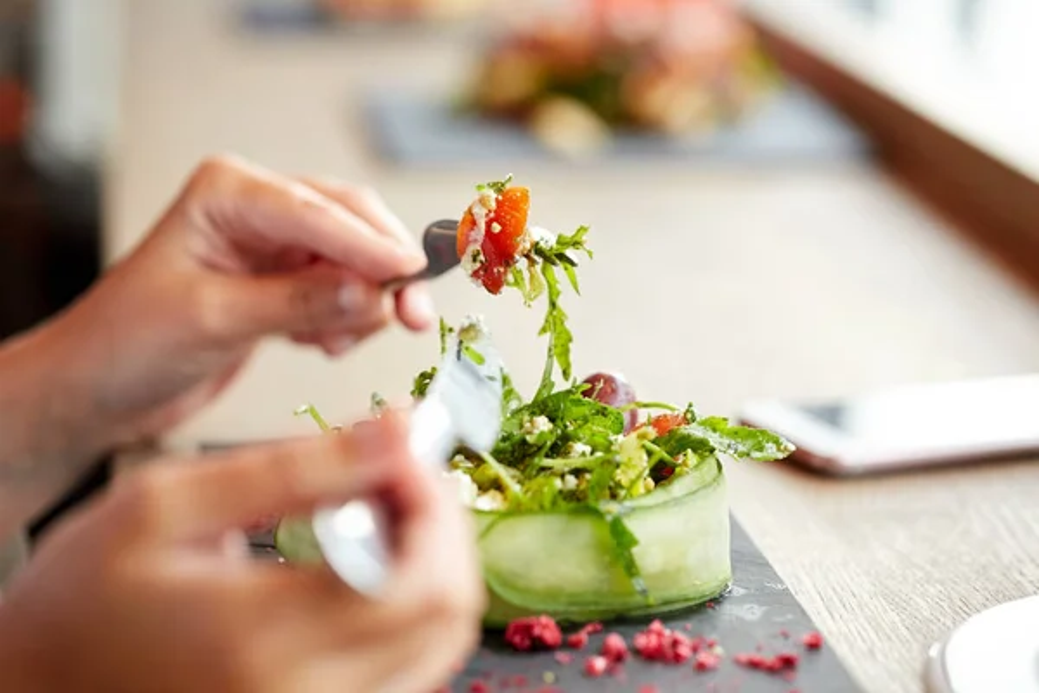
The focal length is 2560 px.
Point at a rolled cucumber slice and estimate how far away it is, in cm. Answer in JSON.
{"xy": [587, 555], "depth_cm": 65.5}
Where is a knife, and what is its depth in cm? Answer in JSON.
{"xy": [430, 442], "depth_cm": 59.7}
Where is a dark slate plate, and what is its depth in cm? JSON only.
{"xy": [511, 142], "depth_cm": 133.9}
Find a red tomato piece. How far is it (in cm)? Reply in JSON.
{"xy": [496, 236], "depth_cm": 68.9}
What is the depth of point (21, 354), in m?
0.840
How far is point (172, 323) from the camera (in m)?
0.823
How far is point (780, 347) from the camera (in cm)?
97.3
